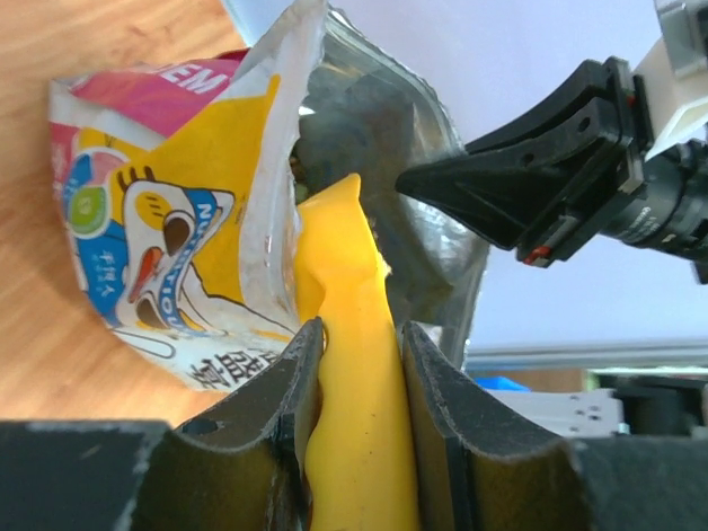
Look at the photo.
farther of point <311, 381> and point <165, 34>	point <165, 34>
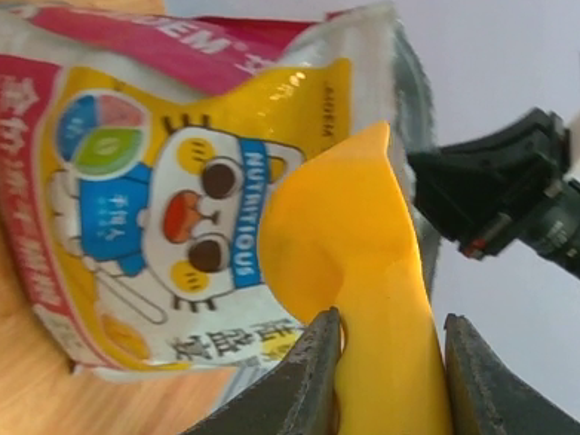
farther of point <217, 379> and point <399, 66>	point <217, 379>
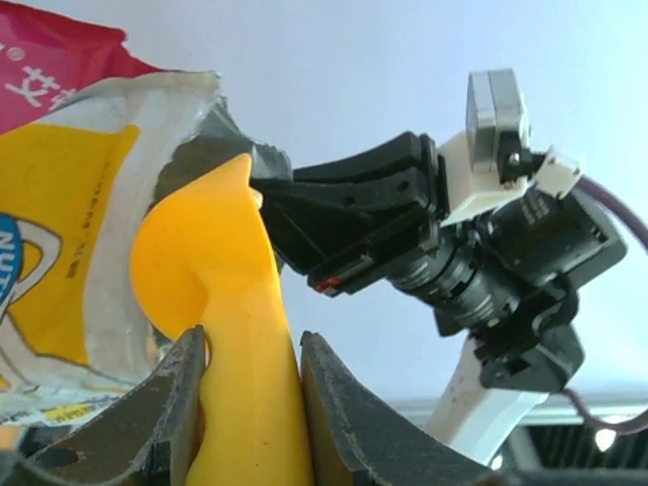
farther of point <389, 34> and point <42, 126>	point <389, 34>
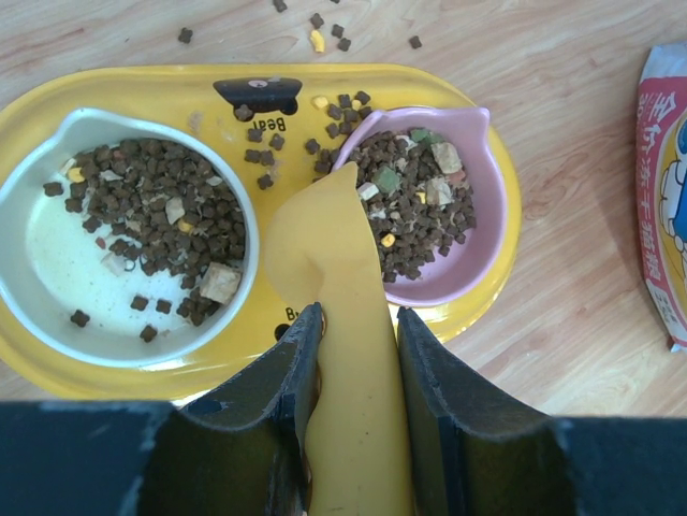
farther of point <675, 184> and point <556, 388>	point <556, 388>
